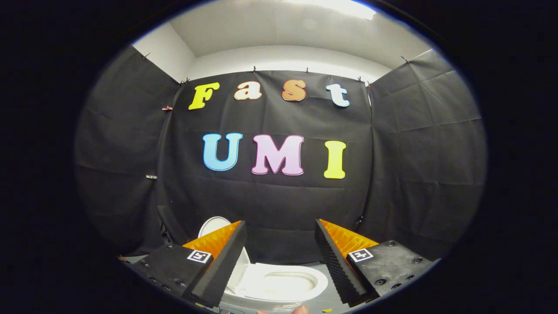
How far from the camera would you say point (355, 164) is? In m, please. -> roughly 0.978 meters
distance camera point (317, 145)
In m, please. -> roughly 1.007 meters
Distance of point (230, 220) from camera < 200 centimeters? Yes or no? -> yes
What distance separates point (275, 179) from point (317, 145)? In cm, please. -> roughly 41.5 centimeters
